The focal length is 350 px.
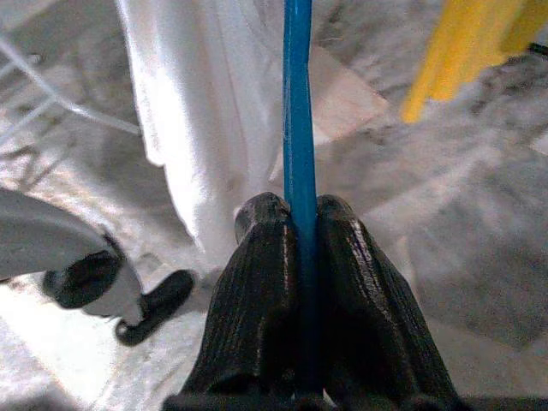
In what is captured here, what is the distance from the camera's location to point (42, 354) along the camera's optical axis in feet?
2.327

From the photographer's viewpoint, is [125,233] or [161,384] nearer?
[161,384]

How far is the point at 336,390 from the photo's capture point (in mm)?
61

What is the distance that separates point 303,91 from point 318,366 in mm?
69

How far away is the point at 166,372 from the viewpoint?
0.665 metres

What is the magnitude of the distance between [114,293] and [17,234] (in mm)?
185

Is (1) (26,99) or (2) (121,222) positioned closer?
(2) (121,222)

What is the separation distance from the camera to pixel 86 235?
388mm

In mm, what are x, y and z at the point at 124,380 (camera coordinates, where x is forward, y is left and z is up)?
(669, 290, -346)

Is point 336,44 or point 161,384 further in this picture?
point 336,44

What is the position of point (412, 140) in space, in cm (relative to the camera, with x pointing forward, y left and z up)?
(87.9, -35.2, 15.7)

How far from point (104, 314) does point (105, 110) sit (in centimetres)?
70.9

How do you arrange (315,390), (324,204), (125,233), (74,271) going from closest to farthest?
(315,390)
(324,204)
(74,271)
(125,233)

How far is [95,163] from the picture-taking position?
0.920 m

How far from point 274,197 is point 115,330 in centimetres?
73.4

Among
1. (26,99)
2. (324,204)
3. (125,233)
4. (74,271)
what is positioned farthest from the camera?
(26,99)

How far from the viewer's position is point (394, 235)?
2.516ft

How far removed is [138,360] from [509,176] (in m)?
0.927

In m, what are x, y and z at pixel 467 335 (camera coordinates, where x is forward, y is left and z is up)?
(0.660, -0.372, -0.255)

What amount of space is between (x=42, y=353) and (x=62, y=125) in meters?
0.615

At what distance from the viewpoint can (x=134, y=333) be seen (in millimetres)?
678

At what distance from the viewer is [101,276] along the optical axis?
1.348 ft

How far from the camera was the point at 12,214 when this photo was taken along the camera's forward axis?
0.980ft
